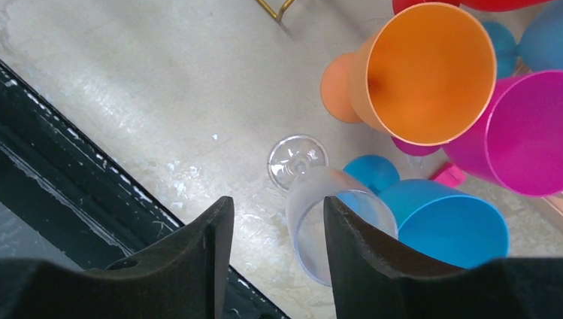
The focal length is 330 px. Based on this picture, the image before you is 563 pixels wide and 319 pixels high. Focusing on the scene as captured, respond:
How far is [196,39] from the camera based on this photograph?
33.9 cm

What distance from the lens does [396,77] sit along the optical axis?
282mm

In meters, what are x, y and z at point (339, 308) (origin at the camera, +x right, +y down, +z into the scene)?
(0.020, 0.051, 0.109)

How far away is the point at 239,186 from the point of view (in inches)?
14.45

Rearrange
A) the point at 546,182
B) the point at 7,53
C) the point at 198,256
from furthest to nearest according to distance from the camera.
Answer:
the point at 7,53, the point at 546,182, the point at 198,256

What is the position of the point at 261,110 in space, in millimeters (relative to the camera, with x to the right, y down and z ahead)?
(-22, -52, 356)

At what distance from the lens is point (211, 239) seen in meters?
0.099

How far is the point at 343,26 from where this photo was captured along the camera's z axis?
1.142ft

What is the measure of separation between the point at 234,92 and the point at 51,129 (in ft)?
0.641

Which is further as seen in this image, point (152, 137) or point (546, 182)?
point (152, 137)

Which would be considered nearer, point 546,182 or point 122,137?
point 546,182

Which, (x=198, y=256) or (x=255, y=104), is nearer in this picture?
(x=198, y=256)

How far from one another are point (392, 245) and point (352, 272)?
0.045ft

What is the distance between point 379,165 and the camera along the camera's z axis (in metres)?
0.373

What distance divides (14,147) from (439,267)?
1.360ft

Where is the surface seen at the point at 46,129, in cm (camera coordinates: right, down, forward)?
(-24.6, -3.2, 33.9)

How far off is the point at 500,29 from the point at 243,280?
1.320 ft

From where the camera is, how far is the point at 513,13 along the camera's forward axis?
35.8 centimetres

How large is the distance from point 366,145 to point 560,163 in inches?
6.89

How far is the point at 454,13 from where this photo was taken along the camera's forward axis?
194 millimetres

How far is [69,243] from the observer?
0.355m

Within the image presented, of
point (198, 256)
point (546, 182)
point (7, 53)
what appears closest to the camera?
point (198, 256)

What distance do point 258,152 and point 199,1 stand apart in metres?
0.166
